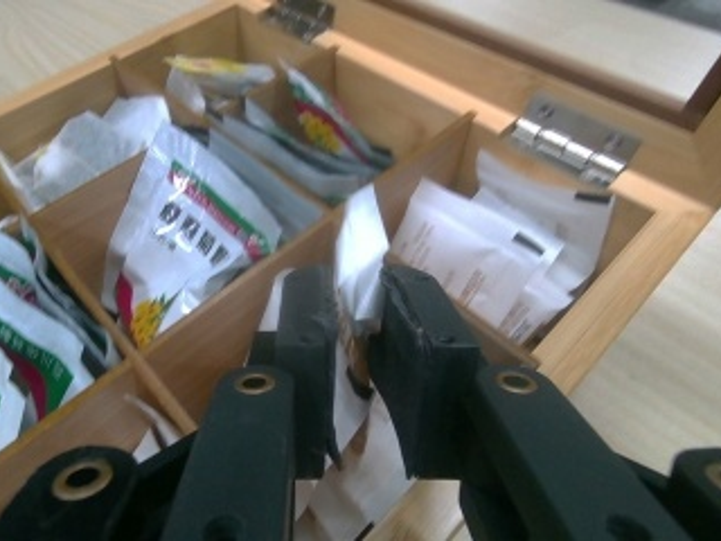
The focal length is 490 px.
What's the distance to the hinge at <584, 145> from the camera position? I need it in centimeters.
The depth is 16.1 cm.
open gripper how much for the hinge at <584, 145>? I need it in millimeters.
I'd estimate 18 mm.
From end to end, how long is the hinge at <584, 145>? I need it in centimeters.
It's 3.8 cm long.
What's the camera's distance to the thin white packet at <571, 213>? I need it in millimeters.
Close to 160 mm.
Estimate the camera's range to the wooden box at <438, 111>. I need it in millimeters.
184 mm or so.
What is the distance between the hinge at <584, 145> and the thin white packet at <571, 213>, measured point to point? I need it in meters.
Somewhere around 0.023 m.
